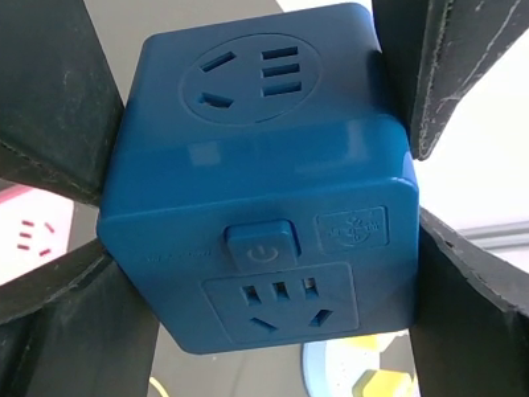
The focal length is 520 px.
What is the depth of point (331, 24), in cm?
11.9
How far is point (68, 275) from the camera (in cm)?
8.9
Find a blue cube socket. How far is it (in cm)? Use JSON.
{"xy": [261, 204], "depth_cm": 8.9}
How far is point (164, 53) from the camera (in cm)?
12.2
